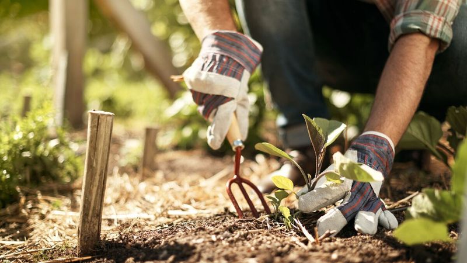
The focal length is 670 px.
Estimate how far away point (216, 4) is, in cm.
116.6
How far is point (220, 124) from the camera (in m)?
1.120
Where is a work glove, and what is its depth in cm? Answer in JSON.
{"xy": [223, 81], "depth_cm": 110.4}
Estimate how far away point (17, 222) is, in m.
1.207
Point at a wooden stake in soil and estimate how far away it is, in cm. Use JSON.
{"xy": [94, 179], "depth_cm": 97.6}
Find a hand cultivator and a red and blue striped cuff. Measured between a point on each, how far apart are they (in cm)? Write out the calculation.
Hand cultivator: at (237, 177), depth ≈ 110.1 cm
Red and blue striped cuff: at (232, 48), depth ≈ 112.7 cm
Difference in the image plane ≈ 21.4 cm
Depth difference = 112.7 - 110.1 = 2.6 cm
Straight-line distance = sqrt(difference in the image plane^2 + depth difference^2) = sqrt(21.4^2 + 2.6^2) = 21.6 cm
